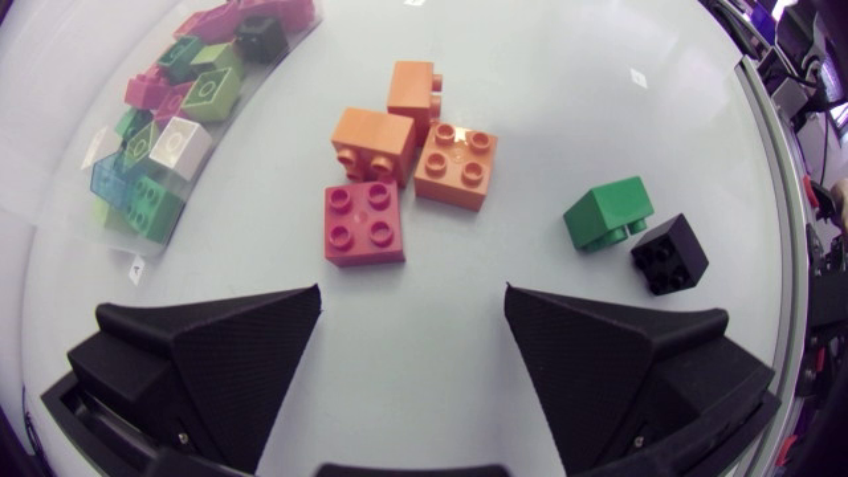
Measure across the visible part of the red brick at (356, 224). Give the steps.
Real size ≈ 3.0 cm
Opposite edges: (325, 227), (399, 220)
Apparent size = √((399 − 325)² + (227 − 220)²) = 74 px
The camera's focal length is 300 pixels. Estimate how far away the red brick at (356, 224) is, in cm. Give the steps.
Distance from the camera = focal length × real size ÷ apparent size = 300 × 3.0 ÷ 74 = 12.2 cm
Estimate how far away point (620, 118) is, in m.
0.156
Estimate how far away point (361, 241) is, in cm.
11.7
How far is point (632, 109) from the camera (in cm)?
15.9
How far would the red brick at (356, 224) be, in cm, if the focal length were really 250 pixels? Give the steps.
Distance from the camera = focal length × real size ÷ apparent size = 250 × 3.0 ÷ 74 = 10.1 cm
